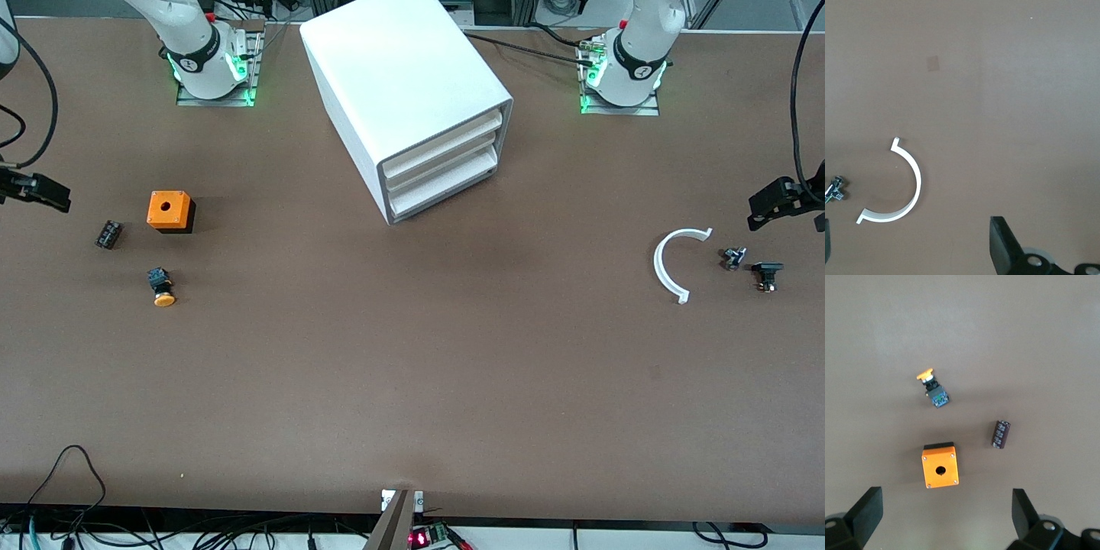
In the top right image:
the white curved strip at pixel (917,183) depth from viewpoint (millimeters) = 556
